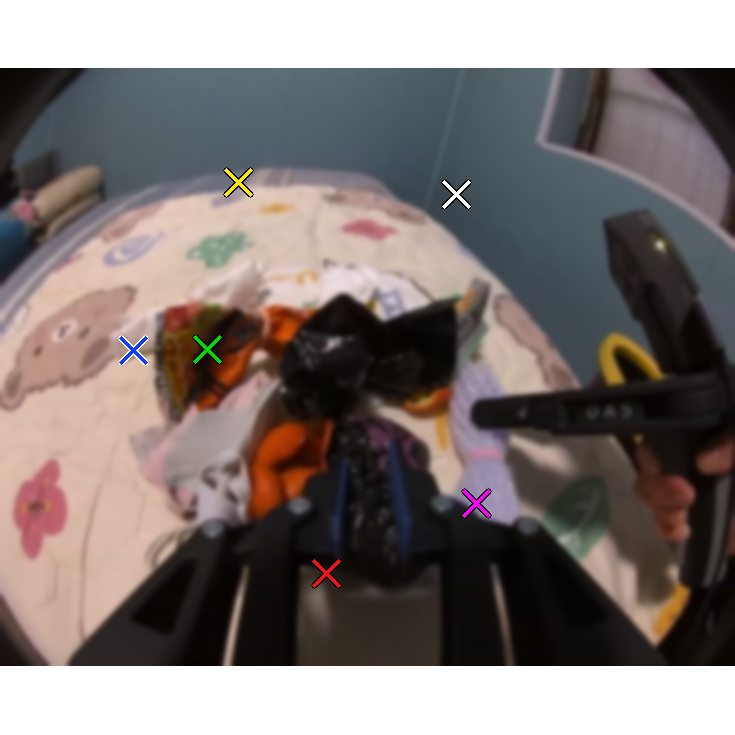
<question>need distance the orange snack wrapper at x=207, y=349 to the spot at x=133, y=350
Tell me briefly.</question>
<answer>Just about 11.3 cm.</answer>
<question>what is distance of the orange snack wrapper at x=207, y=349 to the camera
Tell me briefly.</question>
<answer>Roughly 14.5 cm.</answer>
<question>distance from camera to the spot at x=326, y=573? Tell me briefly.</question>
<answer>The camera is 11.3 cm from the spot at x=326, y=573.</answer>
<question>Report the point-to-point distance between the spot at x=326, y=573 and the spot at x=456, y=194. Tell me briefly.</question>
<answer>Straight line: 148.4 cm.</answer>
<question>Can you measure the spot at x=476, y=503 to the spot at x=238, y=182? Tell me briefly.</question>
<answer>Estimated: 129.3 cm.</answer>
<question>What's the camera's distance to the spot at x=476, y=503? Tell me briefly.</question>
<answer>Its depth is about 11.8 cm.</answer>
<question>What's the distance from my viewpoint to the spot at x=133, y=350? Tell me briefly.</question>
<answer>I'd say 18.0 cm.</answer>
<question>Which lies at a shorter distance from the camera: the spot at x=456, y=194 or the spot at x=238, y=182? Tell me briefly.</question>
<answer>Looks like the spot at x=238, y=182.</answer>
